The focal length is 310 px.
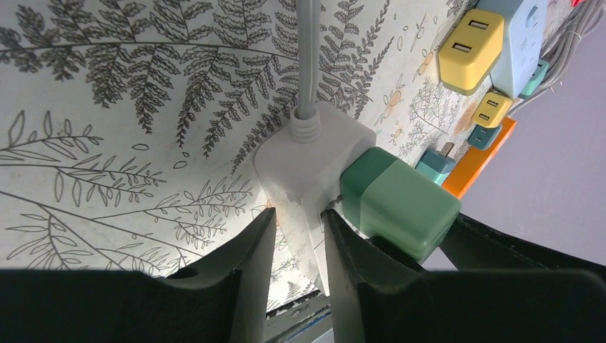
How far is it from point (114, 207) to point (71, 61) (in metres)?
0.048

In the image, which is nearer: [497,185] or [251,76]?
[251,76]

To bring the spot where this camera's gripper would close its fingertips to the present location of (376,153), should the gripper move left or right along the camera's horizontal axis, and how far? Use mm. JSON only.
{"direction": "right", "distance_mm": 34}

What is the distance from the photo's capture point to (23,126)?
0.236 ft

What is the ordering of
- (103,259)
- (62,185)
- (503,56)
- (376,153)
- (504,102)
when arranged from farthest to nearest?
1. (504,102)
2. (503,56)
3. (376,153)
4. (103,259)
5. (62,185)

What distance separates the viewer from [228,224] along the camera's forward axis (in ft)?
0.492

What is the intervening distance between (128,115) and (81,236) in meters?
0.044

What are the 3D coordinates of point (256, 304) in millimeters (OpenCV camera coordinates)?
(-16, 42, 99)

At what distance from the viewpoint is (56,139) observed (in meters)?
0.078

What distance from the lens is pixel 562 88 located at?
0.662m

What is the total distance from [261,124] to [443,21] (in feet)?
0.477

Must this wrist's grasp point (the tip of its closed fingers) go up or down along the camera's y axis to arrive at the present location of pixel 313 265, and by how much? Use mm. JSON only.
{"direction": "down", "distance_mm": 34}

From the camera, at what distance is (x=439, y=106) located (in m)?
0.277

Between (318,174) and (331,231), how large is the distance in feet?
0.076

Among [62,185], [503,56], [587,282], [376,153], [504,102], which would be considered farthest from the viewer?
[504,102]

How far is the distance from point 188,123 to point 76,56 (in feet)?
0.120

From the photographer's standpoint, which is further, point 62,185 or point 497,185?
point 497,185

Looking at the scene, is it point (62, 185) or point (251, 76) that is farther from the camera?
point (251, 76)

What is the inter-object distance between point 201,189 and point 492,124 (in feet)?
1.257

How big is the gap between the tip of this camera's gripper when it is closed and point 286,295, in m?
0.146

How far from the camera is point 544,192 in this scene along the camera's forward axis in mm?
664

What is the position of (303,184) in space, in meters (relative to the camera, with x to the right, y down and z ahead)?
(0.000, 0.004, 0.122)

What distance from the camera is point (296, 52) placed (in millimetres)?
120

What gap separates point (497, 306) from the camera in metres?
0.032

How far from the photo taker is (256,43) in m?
0.105

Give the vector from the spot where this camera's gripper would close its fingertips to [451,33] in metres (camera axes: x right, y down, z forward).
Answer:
(0.103, -0.115, 0.060)

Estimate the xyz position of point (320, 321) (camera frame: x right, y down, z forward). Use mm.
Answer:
(21, 192, 400)
